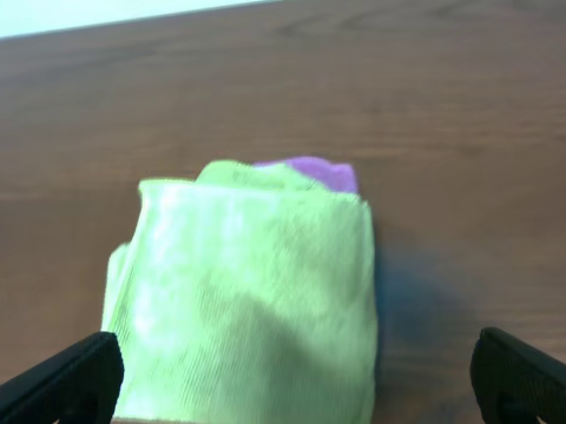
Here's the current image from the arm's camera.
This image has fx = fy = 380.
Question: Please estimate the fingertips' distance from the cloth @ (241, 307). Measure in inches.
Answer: About 4.8 inches from the cloth @ (241, 307).

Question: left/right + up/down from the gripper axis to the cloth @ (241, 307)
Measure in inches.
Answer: You'd move 1.0 inches to the left and 2.7 inches down.

